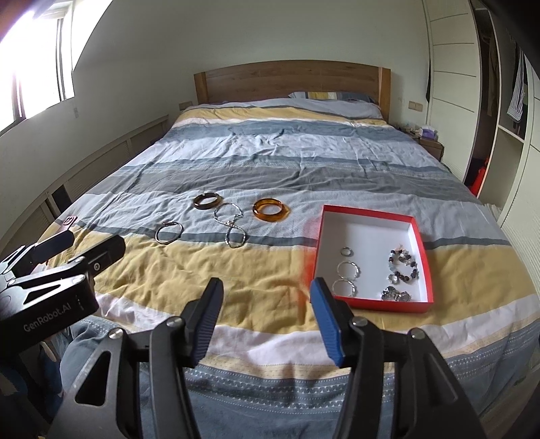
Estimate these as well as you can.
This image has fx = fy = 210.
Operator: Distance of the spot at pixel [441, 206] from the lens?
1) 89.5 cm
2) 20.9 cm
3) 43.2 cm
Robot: 3
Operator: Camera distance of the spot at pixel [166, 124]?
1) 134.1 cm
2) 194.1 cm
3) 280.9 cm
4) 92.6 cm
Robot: 2
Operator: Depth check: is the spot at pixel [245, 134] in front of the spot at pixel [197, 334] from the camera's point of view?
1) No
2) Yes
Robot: 1
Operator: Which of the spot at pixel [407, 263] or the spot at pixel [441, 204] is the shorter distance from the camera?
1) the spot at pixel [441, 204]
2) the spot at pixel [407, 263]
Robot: 2
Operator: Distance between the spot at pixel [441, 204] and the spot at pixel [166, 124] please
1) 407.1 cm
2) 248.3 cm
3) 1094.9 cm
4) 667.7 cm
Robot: 2
